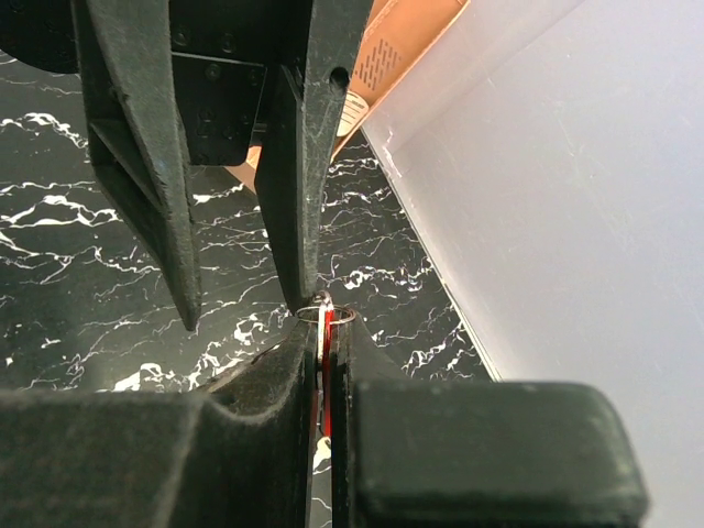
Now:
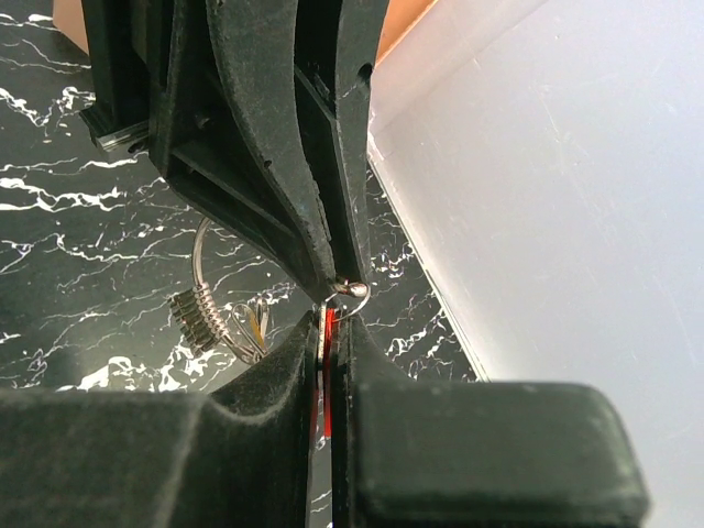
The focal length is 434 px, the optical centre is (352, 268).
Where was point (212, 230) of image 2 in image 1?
[238, 244]
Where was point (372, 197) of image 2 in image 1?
[390, 213]
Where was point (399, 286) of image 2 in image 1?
[418, 299]
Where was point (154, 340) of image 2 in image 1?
[183, 348]
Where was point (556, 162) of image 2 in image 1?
[571, 175]
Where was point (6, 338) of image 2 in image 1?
[47, 343]
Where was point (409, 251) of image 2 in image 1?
[428, 265]
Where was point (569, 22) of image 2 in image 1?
[580, 41]
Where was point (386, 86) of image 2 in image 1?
[403, 106]
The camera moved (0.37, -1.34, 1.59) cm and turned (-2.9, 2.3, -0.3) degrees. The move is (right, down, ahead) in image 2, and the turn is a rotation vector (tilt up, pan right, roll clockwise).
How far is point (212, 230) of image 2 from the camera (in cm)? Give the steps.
Same point in image 1: (238, 244)
Lens distortion: small
Corrected for the turn = (238, 244) rotated by (2.9, -2.3, 0.3) degrees = (219, 221)
Shift in y = 221 - 230 = -9 px, too small to triangulate
Depth ≈ 55.4 cm
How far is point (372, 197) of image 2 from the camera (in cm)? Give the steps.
Same point in image 1: (390, 213)
Lens distortion: small
Corrected for the turn = (390, 213) rotated by (2.9, -2.3, 0.3) degrees = (373, 191)
Shift in y = 191 - 197 = -6 px, too small to triangulate
Depth ≈ 75.4 cm
